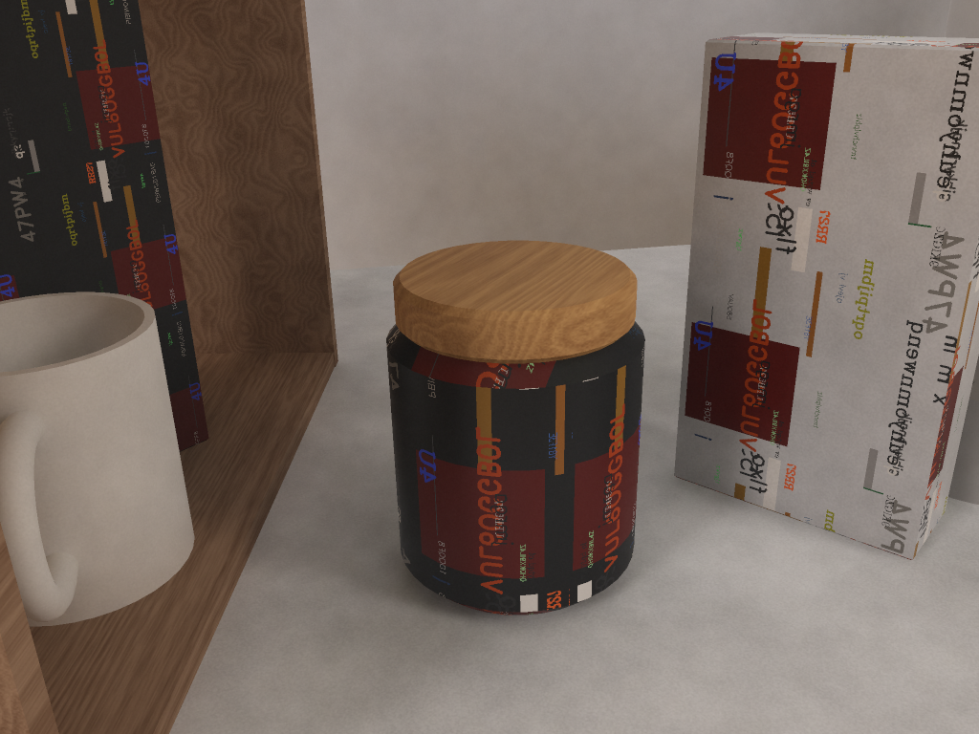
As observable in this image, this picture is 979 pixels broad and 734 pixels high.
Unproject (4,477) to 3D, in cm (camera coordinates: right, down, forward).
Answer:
(-11.5, 2.6, 21.4)

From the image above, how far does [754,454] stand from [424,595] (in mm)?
128

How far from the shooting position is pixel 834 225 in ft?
0.912

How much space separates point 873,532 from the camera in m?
0.303

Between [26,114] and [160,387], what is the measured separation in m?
0.098

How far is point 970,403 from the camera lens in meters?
0.317

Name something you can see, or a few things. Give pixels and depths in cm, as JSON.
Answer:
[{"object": "jar", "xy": [516, 421], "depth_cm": 24.3}]

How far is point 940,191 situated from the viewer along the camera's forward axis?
256 mm

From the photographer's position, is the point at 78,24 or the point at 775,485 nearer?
the point at 78,24

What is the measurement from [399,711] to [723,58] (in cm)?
21.7

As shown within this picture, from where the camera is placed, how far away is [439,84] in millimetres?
784

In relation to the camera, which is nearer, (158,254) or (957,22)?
(957,22)

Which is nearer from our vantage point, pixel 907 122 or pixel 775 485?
pixel 907 122

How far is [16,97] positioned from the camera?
11.00 inches

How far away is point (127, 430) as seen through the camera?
0.257 m

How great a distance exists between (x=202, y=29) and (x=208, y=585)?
24.4cm

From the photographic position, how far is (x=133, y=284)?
32.5 cm

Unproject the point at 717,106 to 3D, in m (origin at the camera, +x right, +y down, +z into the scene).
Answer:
(0.073, -0.084, 0.290)
